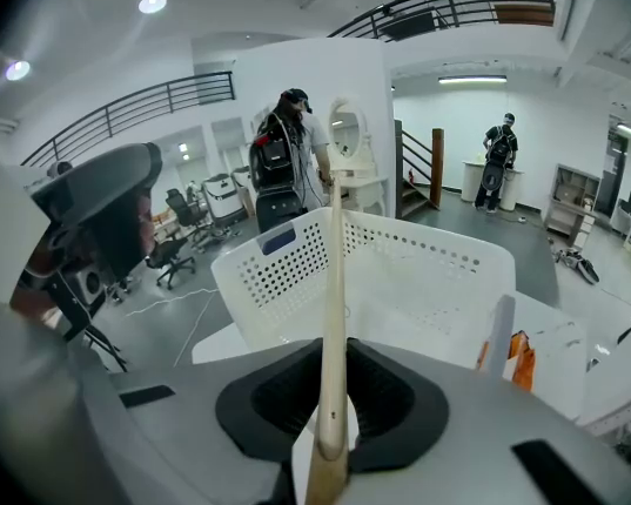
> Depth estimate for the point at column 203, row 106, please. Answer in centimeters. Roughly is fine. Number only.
299
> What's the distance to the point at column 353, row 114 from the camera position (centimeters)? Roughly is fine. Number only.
146
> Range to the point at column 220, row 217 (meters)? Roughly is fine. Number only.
3.36
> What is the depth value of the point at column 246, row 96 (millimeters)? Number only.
2737
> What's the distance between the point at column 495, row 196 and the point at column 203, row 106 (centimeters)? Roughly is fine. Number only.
611
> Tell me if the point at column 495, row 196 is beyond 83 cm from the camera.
yes
